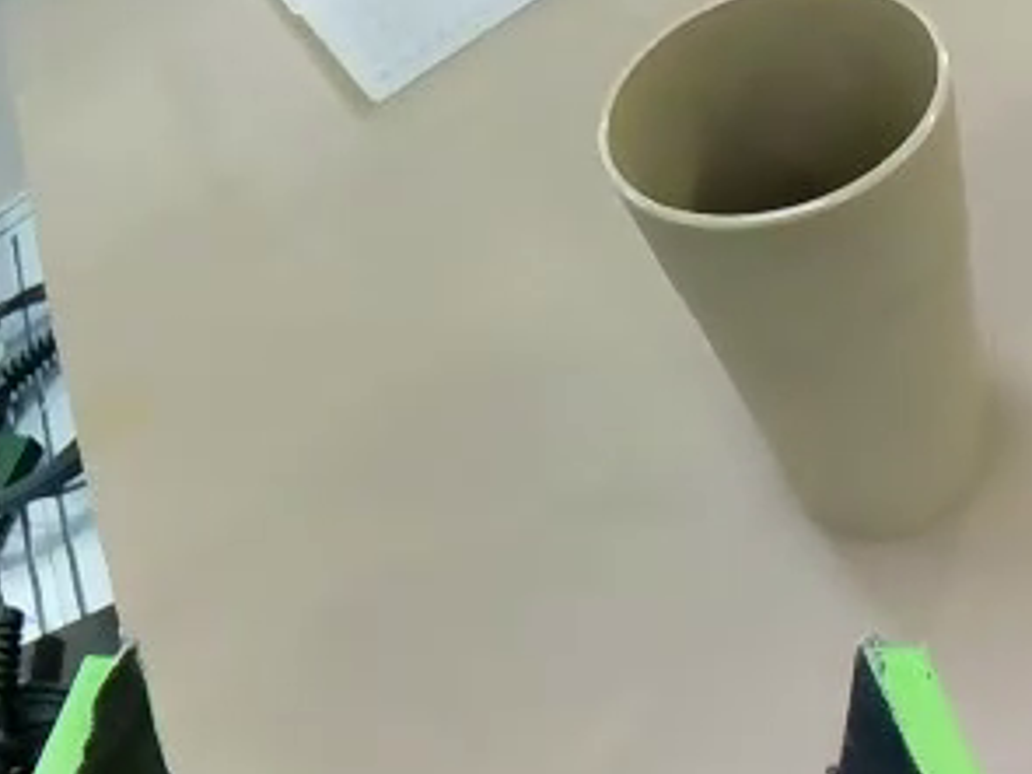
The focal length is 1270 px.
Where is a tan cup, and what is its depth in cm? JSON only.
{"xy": [781, 155], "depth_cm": 35.1}
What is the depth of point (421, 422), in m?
0.491
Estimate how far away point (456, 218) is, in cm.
56.2
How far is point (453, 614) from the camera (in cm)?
42.9
